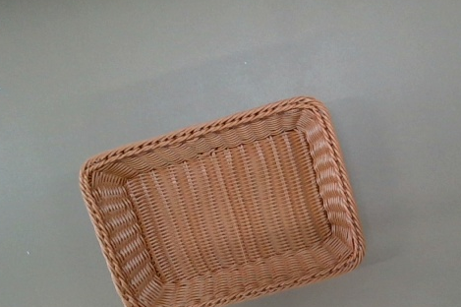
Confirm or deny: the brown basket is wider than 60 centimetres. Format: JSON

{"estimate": false}

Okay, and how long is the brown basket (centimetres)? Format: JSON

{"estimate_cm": 34.0}

